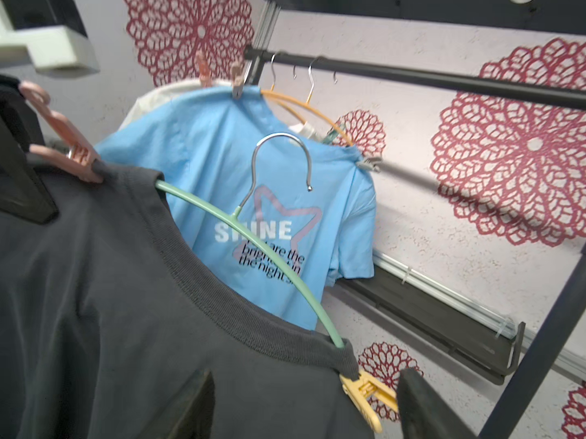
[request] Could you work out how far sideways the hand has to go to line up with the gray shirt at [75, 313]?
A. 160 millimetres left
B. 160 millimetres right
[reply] A
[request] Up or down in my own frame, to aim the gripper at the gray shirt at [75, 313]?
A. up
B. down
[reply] B
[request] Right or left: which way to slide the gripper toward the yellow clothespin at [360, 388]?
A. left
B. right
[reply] B
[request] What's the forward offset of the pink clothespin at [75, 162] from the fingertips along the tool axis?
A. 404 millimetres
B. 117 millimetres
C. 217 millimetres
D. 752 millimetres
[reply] B
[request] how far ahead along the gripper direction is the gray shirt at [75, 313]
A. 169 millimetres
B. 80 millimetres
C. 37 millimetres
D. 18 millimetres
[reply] B
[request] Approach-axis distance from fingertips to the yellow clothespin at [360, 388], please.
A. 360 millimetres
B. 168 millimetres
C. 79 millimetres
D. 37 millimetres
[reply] C
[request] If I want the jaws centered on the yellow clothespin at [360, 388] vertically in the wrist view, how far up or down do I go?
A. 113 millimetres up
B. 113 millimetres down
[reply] B
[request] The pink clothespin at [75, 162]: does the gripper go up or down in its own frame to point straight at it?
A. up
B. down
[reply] A
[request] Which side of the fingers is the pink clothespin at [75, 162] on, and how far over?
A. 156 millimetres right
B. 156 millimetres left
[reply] B
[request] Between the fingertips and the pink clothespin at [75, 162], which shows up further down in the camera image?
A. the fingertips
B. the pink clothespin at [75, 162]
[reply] A
